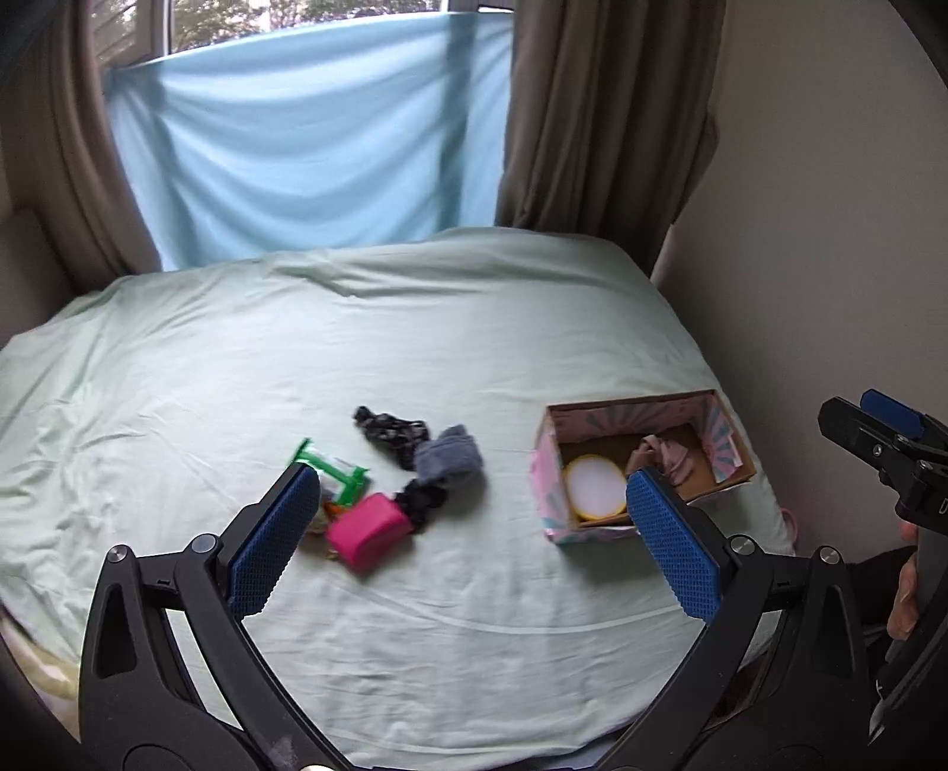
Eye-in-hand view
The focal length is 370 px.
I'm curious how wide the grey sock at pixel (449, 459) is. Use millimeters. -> ~93 mm.
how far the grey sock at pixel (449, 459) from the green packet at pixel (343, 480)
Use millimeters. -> ~162 mm.
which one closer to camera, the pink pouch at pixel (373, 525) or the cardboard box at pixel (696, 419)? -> The pink pouch.
